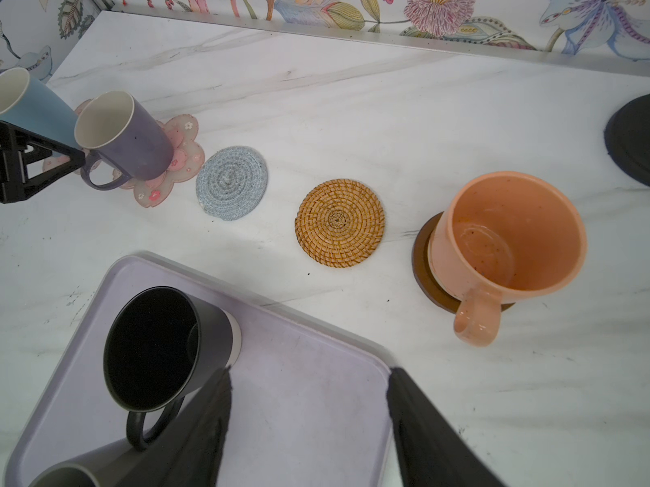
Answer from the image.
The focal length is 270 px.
Prompt: As the camera sees it, on which side, right or left, is the black mug near (175, 339) free to be touched without a sideways swipe also catching the peach mug near (508, 244)?
A: left
B: right
Response: A: left

Prompt: From the camera's point of view, which way should the gripper move to get away from the purple-grey cup, right or left?
A: left
B: right
Response: B: right

Prompt: To blur out the purple-grey cup for privacy, which half of the image should I blur, left or right?
A: left
B: right
Response: A: left

Prompt: After rotating this photo by 360 degrees, is the peach mug near (508, 244) to the right or left of the black mug near (175, 339)?
A: left
B: right
Response: B: right

Prompt: If air were blown at the dark brown coaster near (437, 295) from the outside inward toward the photo's middle, which way would the dark brown coaster near (437, 295) be pushed, right or left?
A: left
B: right
Response: A: left

